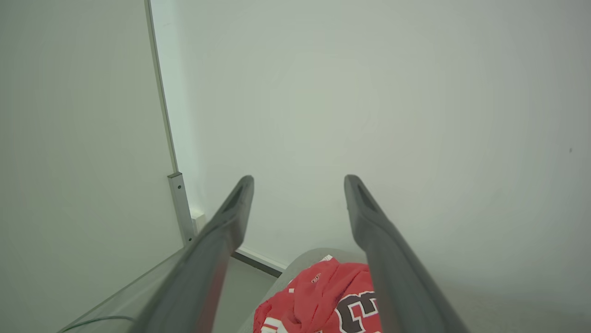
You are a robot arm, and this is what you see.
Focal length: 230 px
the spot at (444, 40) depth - 41.1cm
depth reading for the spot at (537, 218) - 41.4cm
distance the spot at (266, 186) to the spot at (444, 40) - 55.6cm
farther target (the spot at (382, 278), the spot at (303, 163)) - The spot at (303, 163)
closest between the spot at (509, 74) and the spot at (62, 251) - The spot at (509, 74)
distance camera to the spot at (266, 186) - 69.7cm
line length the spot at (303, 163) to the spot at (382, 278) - 55.3cm
